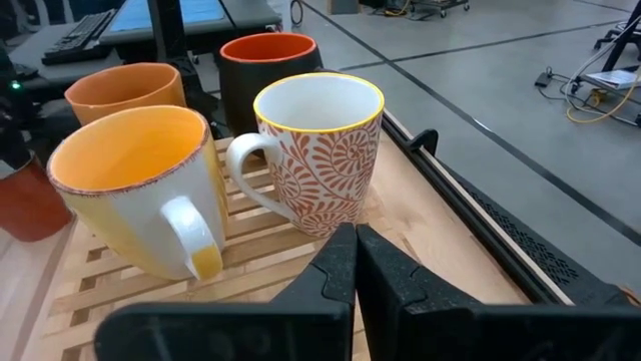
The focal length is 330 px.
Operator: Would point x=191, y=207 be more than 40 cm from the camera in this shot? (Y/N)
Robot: N
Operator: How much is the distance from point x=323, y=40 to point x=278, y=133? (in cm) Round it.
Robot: 405 cm
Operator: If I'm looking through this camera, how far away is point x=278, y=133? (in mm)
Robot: 193 mm
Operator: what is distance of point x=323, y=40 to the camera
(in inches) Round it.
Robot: 153 in
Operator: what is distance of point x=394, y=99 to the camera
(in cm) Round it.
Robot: 266 cm
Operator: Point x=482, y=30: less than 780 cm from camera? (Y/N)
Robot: Y
